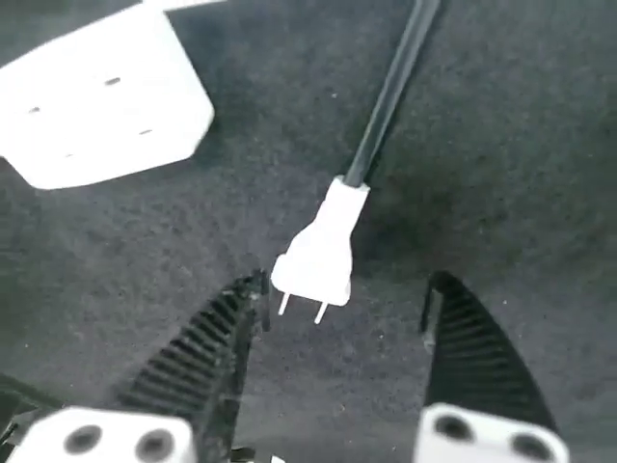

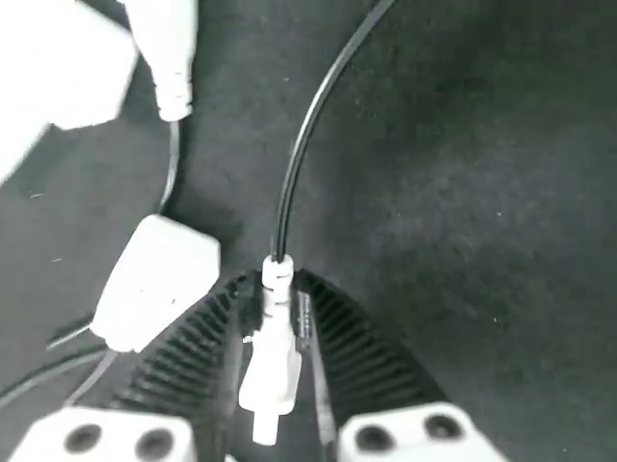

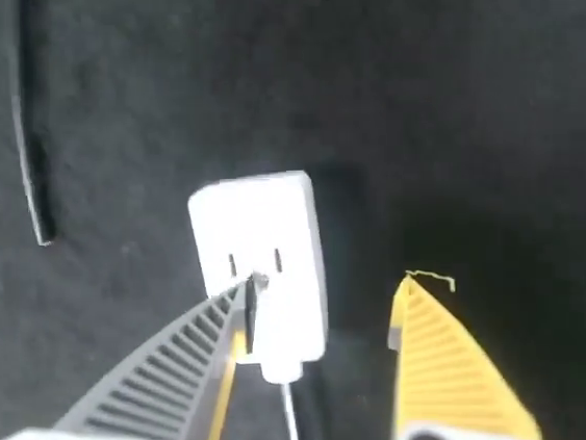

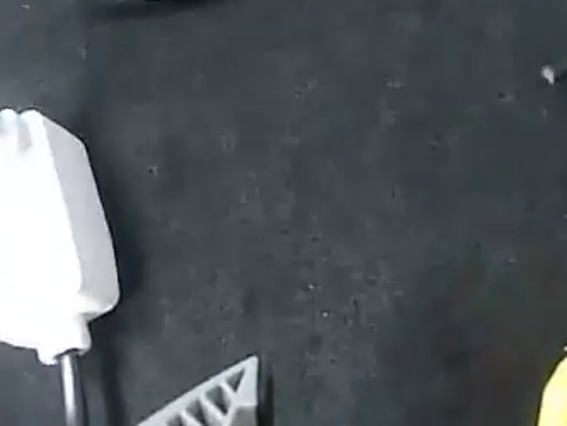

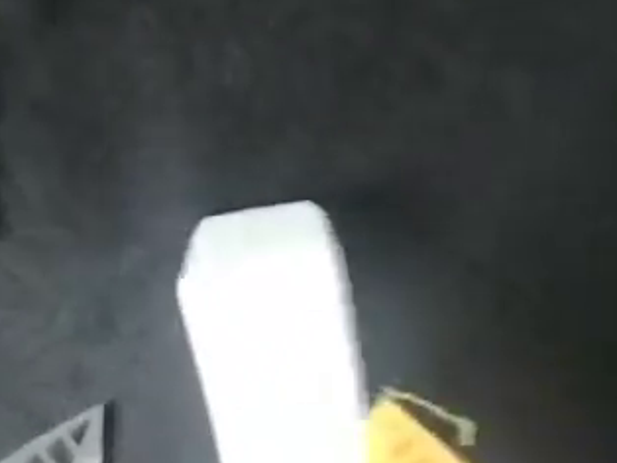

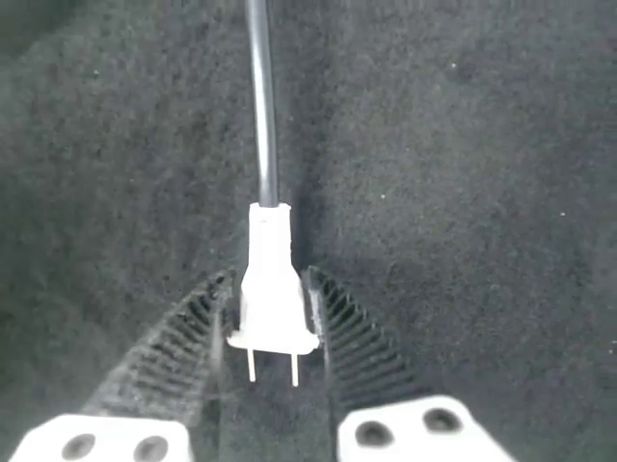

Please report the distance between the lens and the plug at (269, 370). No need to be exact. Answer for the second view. 132 mm
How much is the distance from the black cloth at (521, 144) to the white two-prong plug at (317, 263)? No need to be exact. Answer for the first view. 61 mm
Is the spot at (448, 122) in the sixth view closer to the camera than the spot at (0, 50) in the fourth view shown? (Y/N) Y
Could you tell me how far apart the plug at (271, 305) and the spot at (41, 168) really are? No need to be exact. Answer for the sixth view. 79 mm
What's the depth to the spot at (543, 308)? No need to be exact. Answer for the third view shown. 136 mm
